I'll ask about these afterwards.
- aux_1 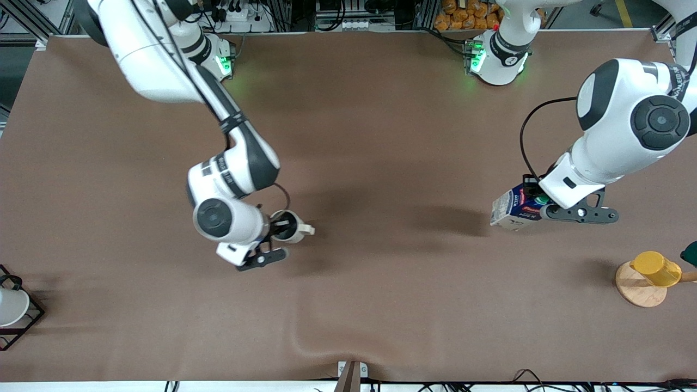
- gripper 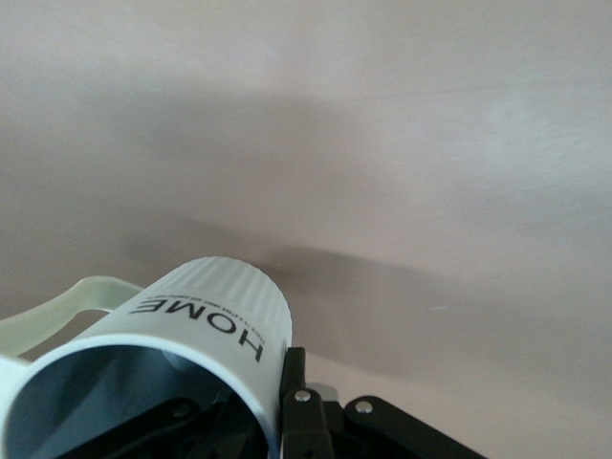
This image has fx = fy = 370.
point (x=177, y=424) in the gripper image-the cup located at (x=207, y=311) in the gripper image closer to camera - point (x=177, y=424) in the gripper image
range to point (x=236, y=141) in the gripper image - 23.7 centimeters
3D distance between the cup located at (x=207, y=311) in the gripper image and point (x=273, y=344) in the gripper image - 3.0 centimeters
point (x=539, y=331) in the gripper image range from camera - 24.7 centimeters
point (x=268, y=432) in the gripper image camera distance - 10.9 centimeters
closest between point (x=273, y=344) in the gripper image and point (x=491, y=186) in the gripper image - point (x=273, y=344) in the gripper image
